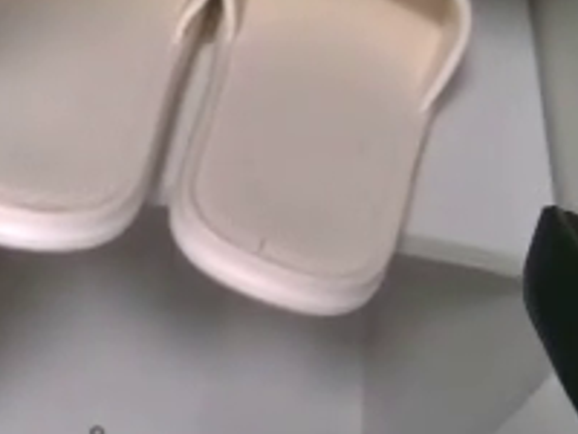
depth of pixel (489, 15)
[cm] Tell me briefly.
39.1 centimetres.
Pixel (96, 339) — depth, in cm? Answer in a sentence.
The camera is 53.1 centimetres from pixel (96, 339).
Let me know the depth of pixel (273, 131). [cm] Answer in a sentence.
I'd say 33.0 centimetres.
